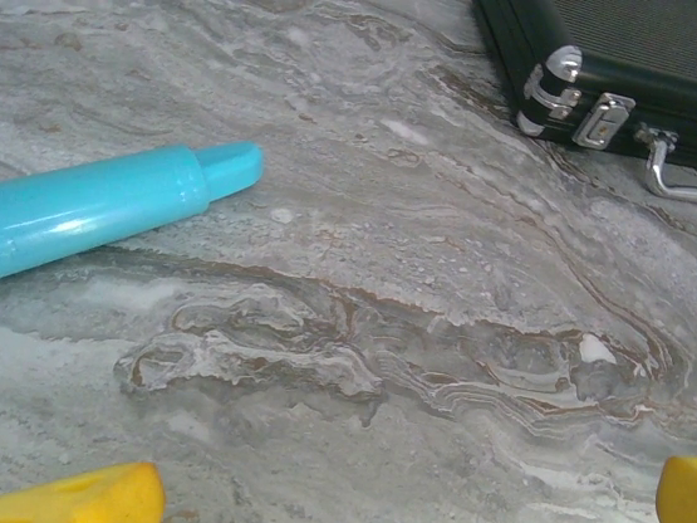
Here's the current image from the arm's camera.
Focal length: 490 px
Only counting the approach direction, the metal handle near (693, 194) is forward of the fingertip plane by 29.9 cm.
The side of the gripper that the metal handle near (693, 194) is on is the right.
